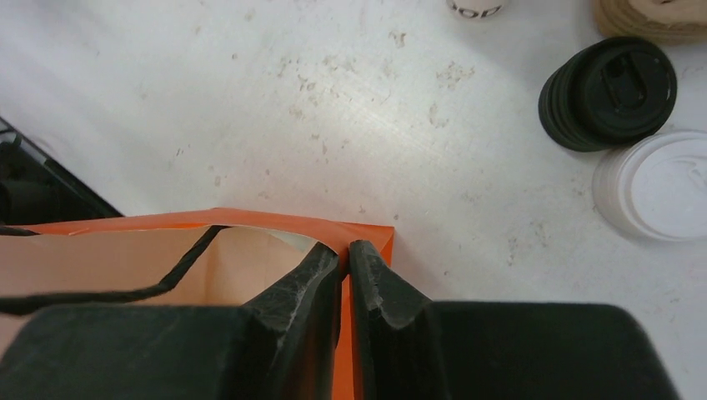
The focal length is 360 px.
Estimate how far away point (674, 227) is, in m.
0.284
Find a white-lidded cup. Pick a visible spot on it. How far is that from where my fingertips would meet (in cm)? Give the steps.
Where the fingertips would meet: at (343, 243), depth ≈ 14.9 cm
White-lidded cup: at (649, 185), depth ≈ 28.5 cm
Forward = object depth − fingertip depth = 28.5 − 14.9 = 13.6 cm
Right of the fingertips ≈ 24.1 cm
Down from the fingertips ≈ -2.9 cm
Straight-line distance = √(forward² + right² + down²) = √(13.6² + 24.1² + (-2.9)²) = 27.8 cm
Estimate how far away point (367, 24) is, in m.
0.384
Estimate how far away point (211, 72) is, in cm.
42.1
